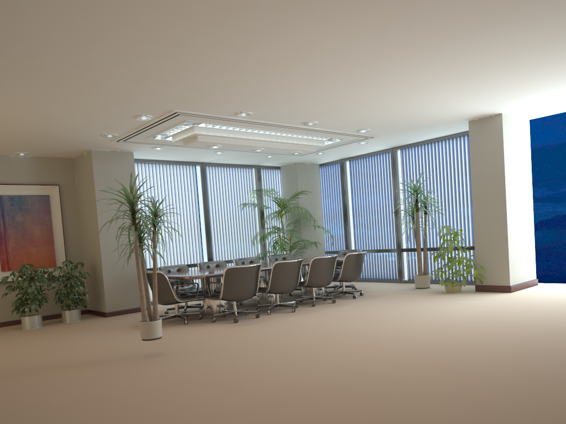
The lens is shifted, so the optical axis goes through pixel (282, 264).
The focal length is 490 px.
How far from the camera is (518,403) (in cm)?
327

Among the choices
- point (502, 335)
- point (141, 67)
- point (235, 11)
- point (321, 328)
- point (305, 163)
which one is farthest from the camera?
point (305, 163)

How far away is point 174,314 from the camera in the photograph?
773 cm

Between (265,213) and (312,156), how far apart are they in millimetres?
1975

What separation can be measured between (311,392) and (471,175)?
632cm

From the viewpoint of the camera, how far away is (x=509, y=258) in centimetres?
834

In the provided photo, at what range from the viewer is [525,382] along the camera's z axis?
3.70 meters

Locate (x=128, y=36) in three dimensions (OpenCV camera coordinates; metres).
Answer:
(-1.33, -1.95, 4.19)

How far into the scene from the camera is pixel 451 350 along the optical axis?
4.80 metres

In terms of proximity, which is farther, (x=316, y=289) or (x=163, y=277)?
(x=316, y=289)

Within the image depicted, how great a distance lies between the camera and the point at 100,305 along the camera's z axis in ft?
29.7

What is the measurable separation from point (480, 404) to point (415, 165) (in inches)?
320

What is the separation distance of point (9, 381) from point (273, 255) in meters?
6.42

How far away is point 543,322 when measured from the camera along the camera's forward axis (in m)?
5.80

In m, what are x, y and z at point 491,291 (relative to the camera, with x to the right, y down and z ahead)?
(3.66, 0.48, 8.58)

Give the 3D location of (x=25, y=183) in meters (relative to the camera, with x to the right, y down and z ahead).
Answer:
(-4.68, -1.46, 8.87)

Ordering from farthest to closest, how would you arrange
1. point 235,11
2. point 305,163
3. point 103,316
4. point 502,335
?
point 305,163
point 103,316
point 502,335
point 235,11

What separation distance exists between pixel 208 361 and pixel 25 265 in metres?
4.84

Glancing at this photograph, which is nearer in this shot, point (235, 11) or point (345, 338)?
point (235, 11)

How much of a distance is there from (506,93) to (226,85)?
4.05m

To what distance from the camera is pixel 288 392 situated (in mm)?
3851

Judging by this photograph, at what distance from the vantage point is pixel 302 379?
4181 millimetres

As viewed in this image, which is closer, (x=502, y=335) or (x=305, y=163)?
(x=502, y=335)
